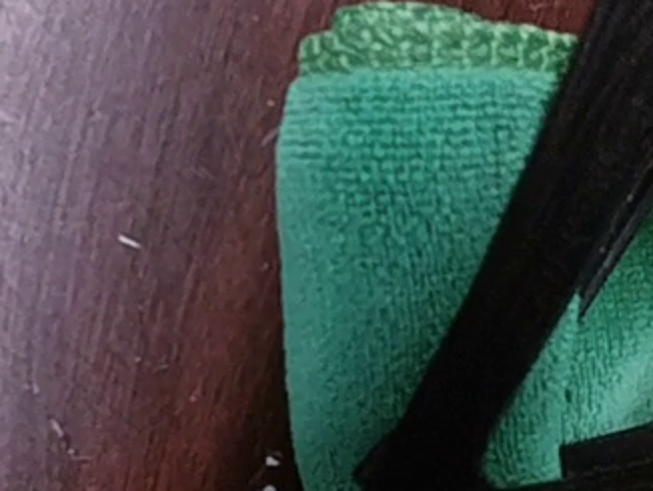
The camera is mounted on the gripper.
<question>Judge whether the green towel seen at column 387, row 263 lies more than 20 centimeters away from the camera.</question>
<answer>no</answer>
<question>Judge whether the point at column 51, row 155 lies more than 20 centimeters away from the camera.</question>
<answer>no</answer>
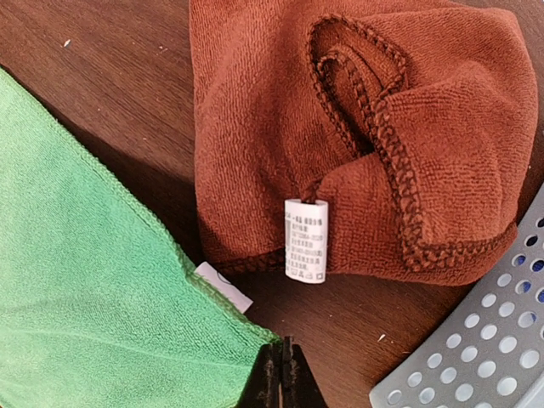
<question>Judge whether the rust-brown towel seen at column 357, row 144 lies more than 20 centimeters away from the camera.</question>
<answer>no</answer>
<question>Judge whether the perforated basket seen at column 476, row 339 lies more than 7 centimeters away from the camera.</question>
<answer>yes</answer>
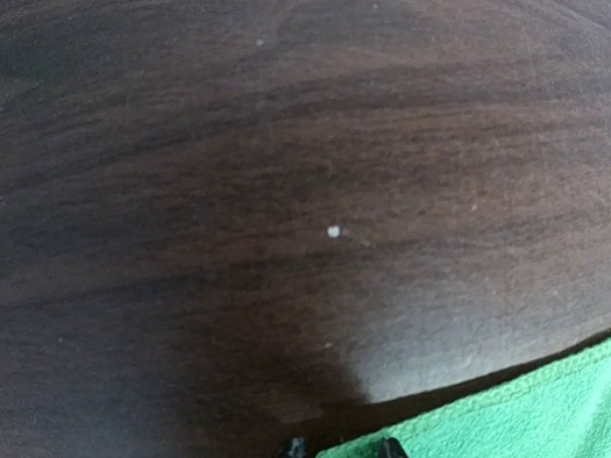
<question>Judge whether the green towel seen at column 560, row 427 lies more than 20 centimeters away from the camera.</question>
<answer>no</answer>
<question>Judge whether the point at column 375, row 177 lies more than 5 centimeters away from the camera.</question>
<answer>yes</answer>
